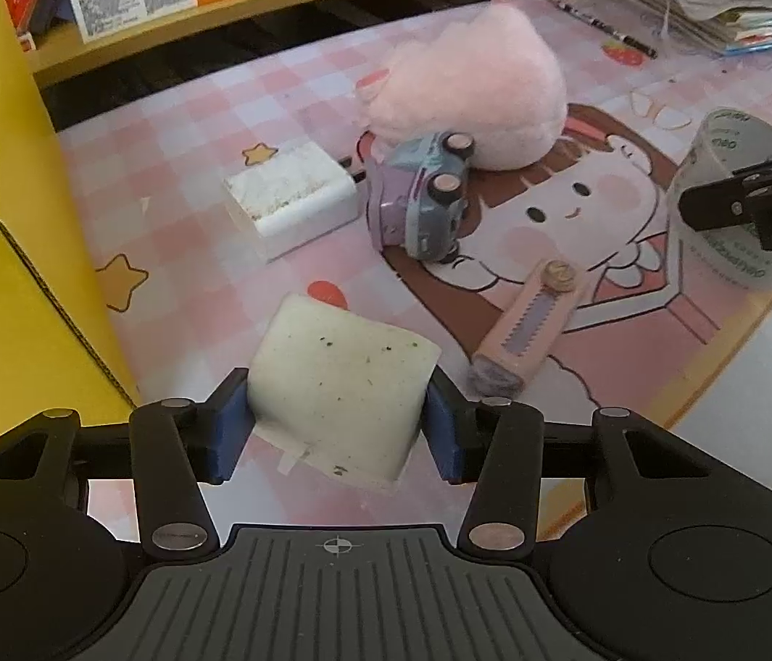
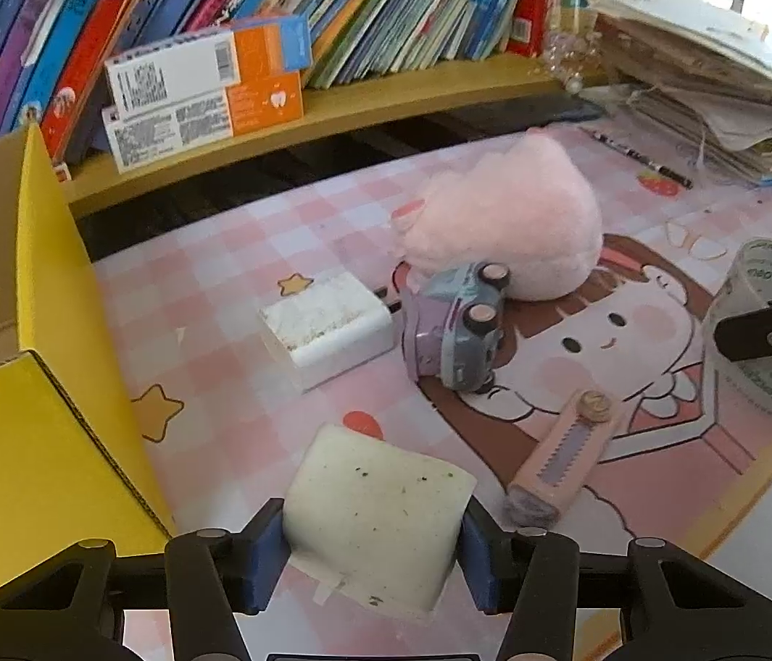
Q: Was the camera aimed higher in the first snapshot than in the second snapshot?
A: no
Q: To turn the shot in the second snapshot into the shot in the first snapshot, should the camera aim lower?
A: yes
